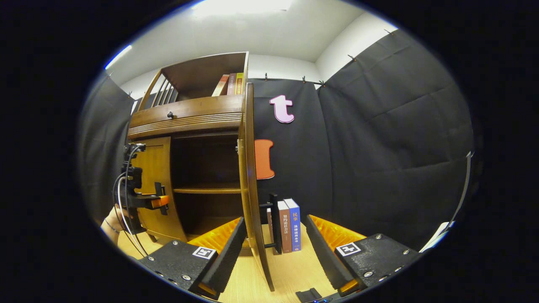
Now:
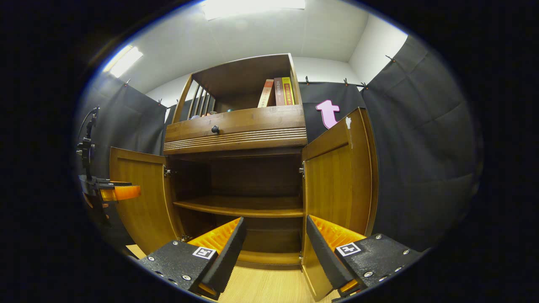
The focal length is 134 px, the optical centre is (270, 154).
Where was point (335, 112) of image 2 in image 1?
[288, 106]
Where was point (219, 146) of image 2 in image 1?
[171, 128]
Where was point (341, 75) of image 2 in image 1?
[304, 74]
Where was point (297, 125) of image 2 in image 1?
[236, 110]
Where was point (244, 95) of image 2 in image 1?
[204, 89]
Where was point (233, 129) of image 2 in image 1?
[185, 114]
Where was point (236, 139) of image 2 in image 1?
[185, 122]
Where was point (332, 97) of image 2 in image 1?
[287, 93]
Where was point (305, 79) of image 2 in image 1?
[265, 76]
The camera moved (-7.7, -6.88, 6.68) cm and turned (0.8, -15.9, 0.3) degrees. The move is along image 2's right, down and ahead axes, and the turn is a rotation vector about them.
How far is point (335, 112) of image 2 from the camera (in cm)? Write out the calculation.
In image 1: (288, 106)
Lens distortion: too large to triangulate
Depth by eye ≈ 89.4 cm
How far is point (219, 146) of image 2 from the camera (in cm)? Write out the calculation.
In image 1: (171, 128)
Lens distortion: too large to triangulate
Depth by eye ≈ 40.9 cm
